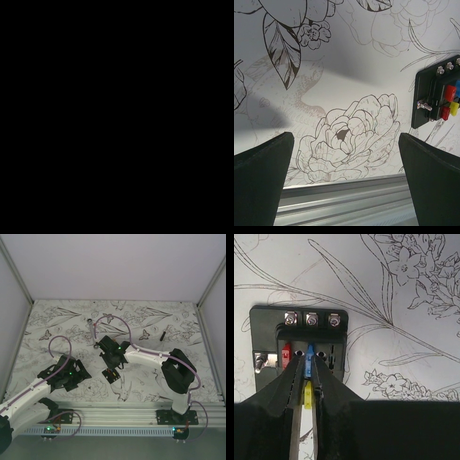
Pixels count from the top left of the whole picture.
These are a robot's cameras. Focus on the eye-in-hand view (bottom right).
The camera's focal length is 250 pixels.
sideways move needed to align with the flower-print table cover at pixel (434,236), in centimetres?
8.2 right
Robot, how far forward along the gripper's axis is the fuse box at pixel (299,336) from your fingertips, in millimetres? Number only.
23
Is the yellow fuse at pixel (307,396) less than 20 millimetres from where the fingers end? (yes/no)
no
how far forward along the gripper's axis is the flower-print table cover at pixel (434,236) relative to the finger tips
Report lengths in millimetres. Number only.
59
